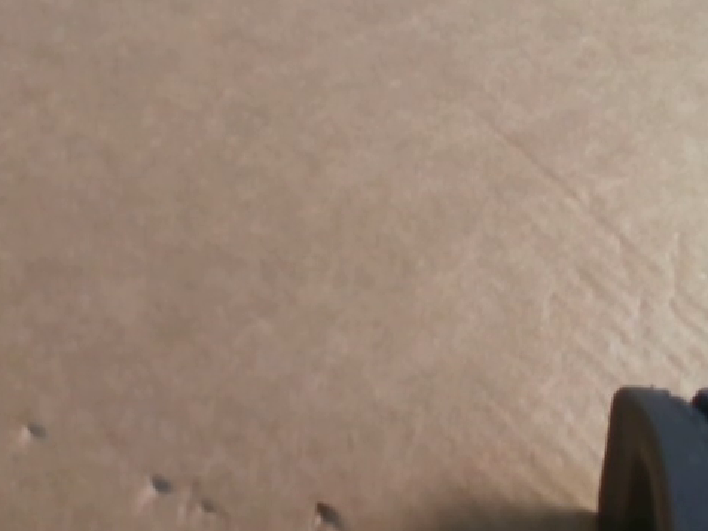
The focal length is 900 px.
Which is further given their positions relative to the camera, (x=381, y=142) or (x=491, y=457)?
(x=381, y=142)

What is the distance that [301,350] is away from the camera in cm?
12.6

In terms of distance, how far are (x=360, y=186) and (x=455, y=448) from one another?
4.7cm

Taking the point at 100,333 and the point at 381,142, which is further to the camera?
the point at 381,142

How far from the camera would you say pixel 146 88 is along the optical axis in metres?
0.149

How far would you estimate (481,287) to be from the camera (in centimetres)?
14.1

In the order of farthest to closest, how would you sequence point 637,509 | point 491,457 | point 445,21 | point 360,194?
point 445,21 > point 360,194 > point 491,457 > point 637,509

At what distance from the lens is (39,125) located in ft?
0.458

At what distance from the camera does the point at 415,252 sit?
0.466 feet

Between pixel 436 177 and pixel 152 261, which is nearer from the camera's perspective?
pixel 152 261

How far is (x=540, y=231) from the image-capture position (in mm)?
151

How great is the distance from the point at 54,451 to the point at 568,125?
10.8cm

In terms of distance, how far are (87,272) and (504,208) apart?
69mm

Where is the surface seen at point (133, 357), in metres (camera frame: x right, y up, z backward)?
(-0.029, -0.012, -0.120)

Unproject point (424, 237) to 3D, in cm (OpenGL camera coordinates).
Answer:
(1.1, 0.5, -14.4)

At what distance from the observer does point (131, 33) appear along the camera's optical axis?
0.157 meters

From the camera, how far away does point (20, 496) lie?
4.17 inches

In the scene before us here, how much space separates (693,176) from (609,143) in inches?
0.65

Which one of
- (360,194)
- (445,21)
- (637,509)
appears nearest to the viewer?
(637,509)

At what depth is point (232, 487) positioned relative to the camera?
112 mm

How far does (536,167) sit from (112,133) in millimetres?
73

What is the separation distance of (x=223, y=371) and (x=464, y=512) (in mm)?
37

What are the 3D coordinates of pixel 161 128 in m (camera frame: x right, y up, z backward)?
(-0.031, 0.022, -0.145)
